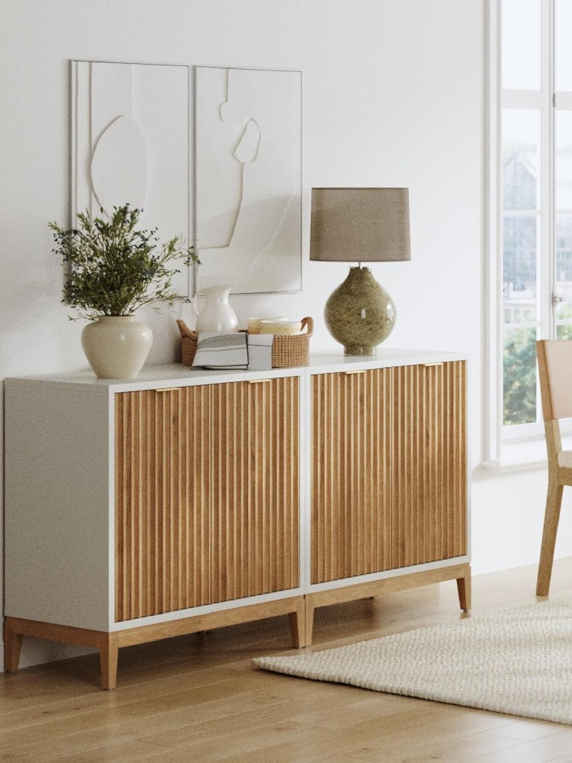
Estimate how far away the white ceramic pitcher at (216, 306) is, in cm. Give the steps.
Opposite edges: (216, 285), (216, 333)
Physical size ≈ 15.3 cm
Size in the image = 333 - 285 = 48 px
Focal length ≈ 2240 px
Distance from the camera = focal length × physical size / size in the image = 2240 × 15.3 / 48 = 714.0 cm
